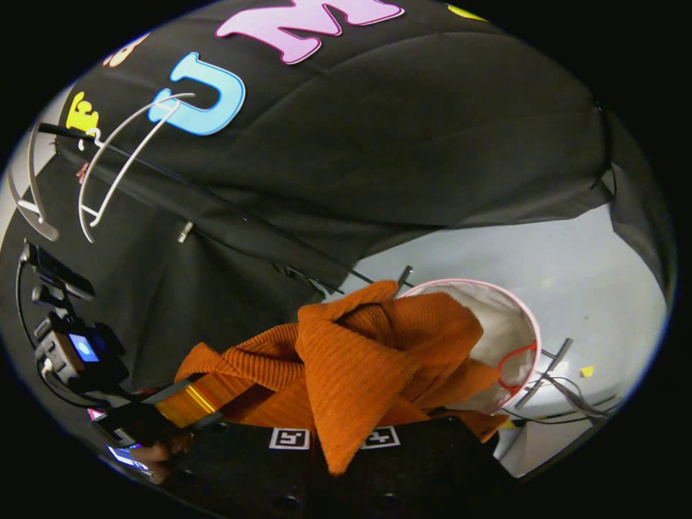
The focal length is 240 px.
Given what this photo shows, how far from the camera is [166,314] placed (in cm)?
97.6

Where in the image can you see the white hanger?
(112, 166)

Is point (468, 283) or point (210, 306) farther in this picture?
point (210, 306)

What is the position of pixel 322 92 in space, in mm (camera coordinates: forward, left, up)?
(492, 55, 541)

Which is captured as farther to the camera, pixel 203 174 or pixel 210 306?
pixel 210 306

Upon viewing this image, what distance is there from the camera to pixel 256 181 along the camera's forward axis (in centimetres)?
75.2

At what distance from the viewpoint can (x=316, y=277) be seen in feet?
4.118

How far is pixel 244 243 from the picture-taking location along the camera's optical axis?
942mm

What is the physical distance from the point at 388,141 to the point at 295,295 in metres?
1.061

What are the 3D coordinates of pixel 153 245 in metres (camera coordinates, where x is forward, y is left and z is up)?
(0.755, 0.840, 0.078)

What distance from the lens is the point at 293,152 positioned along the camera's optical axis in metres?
0.695

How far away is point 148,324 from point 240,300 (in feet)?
2.151

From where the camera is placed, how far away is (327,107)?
545 mm

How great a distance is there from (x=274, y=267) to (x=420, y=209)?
0.766 m

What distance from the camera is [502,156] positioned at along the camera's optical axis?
519mm

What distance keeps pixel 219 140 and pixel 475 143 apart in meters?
0.826

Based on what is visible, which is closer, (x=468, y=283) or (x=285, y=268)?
(x=468, y=283)

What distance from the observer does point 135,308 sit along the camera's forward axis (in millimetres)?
863
